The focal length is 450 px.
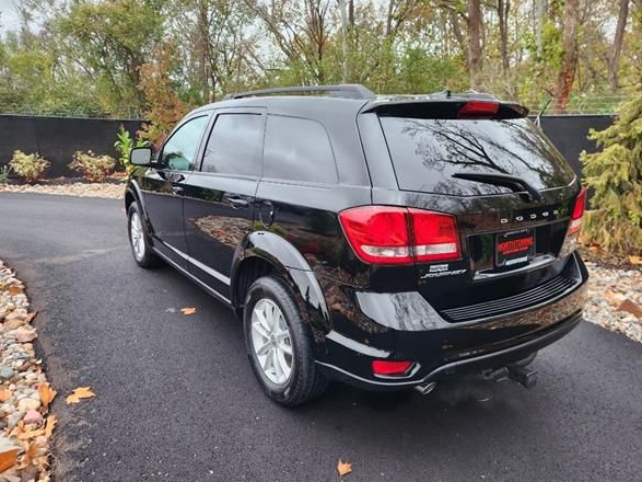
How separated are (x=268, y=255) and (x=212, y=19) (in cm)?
1312

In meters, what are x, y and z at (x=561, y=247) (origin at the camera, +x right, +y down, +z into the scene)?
(1.29, 0.03, 2.43)

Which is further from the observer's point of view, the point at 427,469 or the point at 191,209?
the point at 191,209

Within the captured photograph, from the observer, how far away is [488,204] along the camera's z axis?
2.01m

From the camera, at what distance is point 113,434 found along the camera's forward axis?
239 cm

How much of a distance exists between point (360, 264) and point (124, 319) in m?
2.59

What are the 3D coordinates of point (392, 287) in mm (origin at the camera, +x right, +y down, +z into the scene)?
(305, 199, 1939)

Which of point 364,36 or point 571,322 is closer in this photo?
point 571,322

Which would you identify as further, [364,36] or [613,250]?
[364,36]

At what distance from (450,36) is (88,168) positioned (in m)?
15.4

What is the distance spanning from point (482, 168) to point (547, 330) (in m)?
0.89

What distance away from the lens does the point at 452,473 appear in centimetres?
214

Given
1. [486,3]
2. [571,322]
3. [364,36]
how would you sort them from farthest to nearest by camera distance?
1. [486,3]
2. [364,36]
3. [571,322]

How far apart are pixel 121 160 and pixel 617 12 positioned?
25.4 m

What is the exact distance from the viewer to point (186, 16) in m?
13.3

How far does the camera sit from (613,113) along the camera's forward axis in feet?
20.8

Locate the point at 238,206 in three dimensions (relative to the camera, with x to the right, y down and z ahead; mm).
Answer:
(-504, -212, 2761)

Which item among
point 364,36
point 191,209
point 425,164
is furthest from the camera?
point 364,36

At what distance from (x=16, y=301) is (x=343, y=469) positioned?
3446 mm

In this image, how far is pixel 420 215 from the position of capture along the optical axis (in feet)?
6.26

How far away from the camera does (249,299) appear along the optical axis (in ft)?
8.82

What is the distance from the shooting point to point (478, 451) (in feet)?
7.46

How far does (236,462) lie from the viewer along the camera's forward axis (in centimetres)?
221
